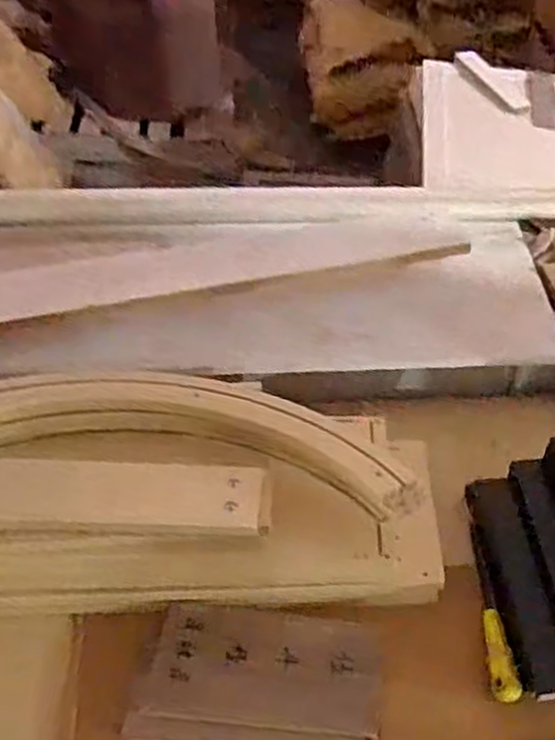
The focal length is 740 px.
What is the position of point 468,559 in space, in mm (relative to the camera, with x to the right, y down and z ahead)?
(240, 236, 885)

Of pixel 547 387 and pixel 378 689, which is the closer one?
pixel 378 689

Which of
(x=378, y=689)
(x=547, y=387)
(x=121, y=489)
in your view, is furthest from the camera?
(x=547, y=387)

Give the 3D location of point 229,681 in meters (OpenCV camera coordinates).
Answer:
(-0.056, 0.339, 0.773)

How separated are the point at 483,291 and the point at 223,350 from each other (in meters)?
0.39

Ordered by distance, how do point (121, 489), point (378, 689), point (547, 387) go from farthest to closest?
point (547, 387), point (121, 489), point (378, 689)

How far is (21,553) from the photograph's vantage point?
31.75 inches

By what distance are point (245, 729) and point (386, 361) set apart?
0.55 meters

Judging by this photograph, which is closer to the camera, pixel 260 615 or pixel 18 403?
pixel 260 615

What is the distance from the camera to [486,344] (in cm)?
107.9

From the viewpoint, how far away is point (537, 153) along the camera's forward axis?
1798 millimetres

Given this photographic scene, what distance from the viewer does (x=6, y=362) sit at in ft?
3.51

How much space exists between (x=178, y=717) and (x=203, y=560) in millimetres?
172

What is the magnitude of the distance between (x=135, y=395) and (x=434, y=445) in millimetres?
404

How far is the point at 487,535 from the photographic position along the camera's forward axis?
89.8cm

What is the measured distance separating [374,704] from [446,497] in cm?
31.9

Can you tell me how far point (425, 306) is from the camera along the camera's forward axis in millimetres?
1100

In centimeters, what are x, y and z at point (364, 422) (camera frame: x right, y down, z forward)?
(11.3, 6.9, 96.3)

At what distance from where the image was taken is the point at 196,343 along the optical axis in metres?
1.11

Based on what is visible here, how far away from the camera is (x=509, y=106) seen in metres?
1.94

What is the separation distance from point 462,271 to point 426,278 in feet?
0.19

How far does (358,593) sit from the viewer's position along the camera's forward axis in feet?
2.65

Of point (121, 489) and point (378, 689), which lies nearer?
point (378, 689)
